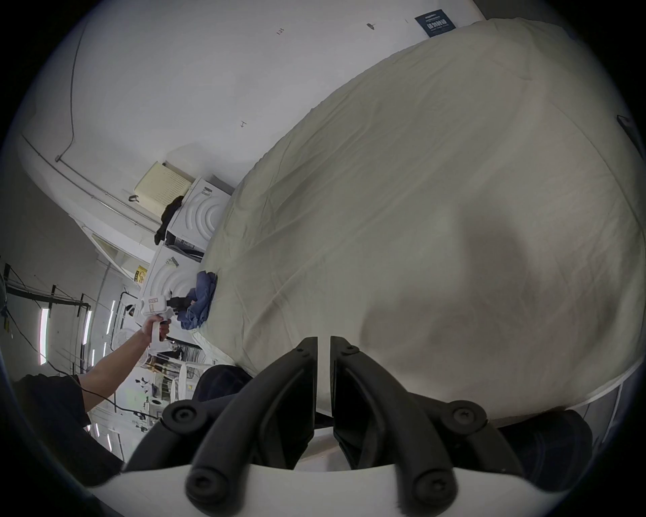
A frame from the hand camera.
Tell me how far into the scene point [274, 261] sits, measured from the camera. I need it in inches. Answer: 12.0 in
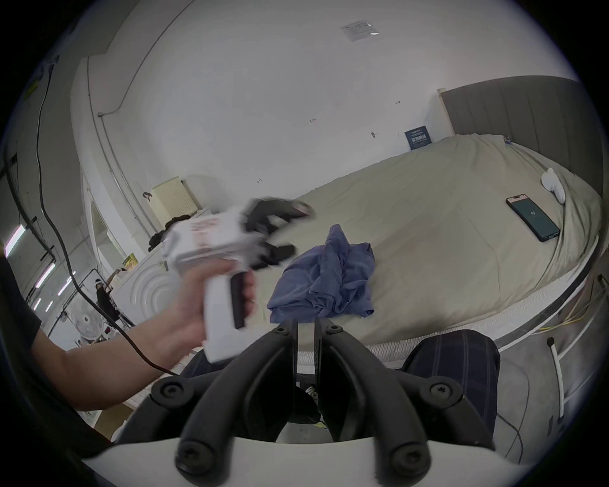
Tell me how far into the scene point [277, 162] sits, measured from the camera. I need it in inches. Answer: 52.8 in
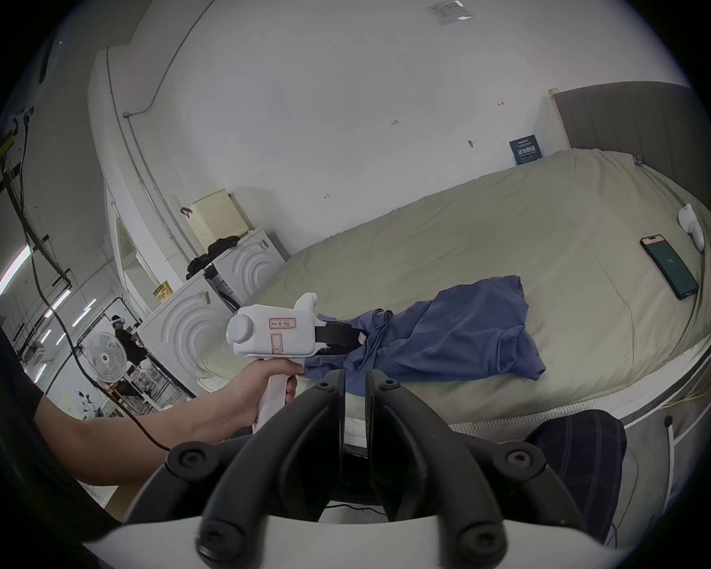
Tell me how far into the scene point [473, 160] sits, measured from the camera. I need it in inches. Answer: 38.7 in
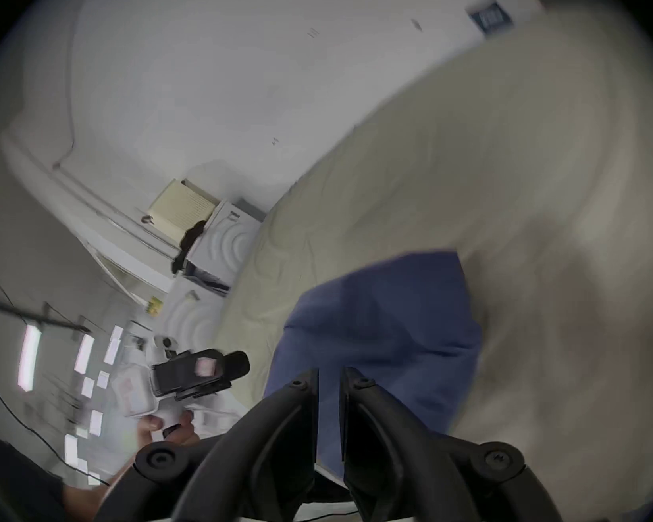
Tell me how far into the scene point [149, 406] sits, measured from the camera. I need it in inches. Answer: 7.1 in
